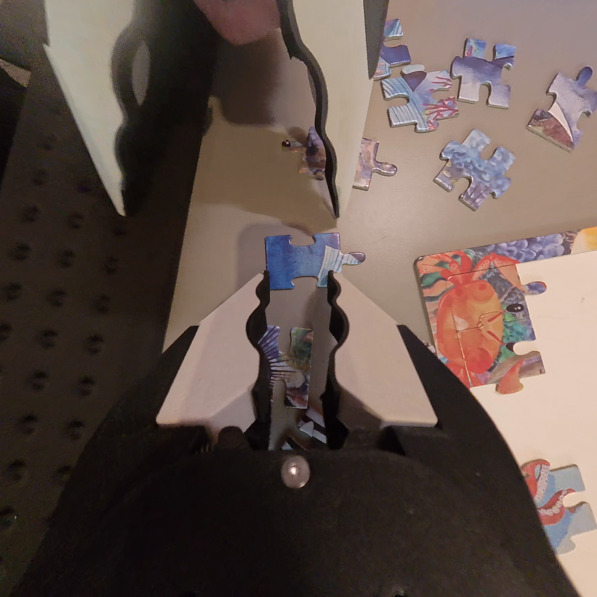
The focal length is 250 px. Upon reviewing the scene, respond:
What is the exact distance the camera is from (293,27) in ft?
0.29

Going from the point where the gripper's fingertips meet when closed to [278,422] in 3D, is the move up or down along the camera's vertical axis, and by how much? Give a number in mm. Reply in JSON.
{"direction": "down", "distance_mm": 88}

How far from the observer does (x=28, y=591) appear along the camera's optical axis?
0.127 feet

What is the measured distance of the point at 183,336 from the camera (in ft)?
0.28

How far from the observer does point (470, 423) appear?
0.06 metres

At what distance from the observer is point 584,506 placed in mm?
143

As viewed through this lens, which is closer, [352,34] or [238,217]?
[352,34]

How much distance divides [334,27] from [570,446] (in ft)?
0.80

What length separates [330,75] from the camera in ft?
0.33

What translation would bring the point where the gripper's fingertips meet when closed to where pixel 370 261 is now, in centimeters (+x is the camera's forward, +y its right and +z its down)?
(0.6, 4.5, -0.9)

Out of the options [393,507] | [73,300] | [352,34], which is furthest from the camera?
[73,300]

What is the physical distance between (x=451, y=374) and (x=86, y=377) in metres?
0.16

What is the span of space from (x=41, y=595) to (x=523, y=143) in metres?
0.27

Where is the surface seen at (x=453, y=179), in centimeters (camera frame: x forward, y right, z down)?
(16.3, 10.1, -7.7)

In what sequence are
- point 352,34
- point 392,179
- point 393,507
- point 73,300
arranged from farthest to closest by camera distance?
point 392,179
point 73,300
point 352,34
point 393,507

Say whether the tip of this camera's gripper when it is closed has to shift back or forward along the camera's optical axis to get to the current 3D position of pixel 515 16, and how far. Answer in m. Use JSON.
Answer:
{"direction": "forward", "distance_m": 0.024}

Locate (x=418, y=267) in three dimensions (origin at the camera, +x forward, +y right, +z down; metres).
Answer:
(0.157, 0.075, -0.019)

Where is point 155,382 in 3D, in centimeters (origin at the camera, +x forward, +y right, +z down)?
(7.1, -4.0, 2.4)

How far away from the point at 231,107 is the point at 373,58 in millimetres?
107

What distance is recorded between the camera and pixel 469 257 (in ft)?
0.52

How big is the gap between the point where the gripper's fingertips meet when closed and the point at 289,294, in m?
0.01

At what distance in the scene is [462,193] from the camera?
0.534 feet

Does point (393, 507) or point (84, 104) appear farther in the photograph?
point (84, 104)

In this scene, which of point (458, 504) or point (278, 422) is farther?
point (278, 422)

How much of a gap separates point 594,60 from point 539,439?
0.26 metres

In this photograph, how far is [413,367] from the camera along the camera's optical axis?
7.6cm

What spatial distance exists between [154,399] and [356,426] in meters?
0.06
